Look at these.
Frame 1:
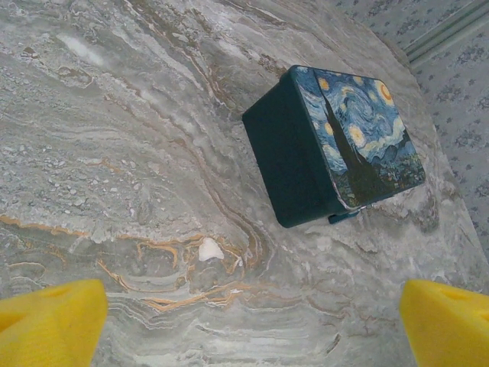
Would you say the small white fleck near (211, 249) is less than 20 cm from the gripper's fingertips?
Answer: yes
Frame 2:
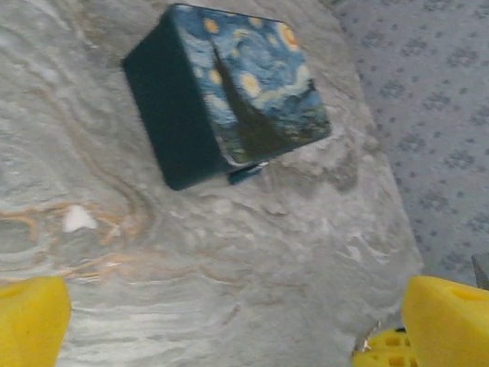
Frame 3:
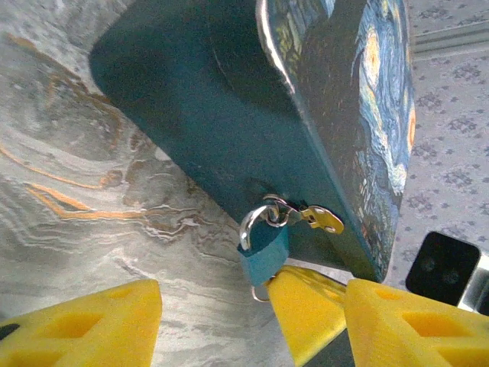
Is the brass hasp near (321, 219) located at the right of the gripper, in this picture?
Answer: yes
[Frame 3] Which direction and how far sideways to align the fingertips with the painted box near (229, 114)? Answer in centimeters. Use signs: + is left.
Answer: +0.7
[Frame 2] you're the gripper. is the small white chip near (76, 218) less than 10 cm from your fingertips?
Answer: no
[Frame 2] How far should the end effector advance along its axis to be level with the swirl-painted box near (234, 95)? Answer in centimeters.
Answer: 20.1
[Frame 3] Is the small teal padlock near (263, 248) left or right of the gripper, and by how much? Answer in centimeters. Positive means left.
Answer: -0.5
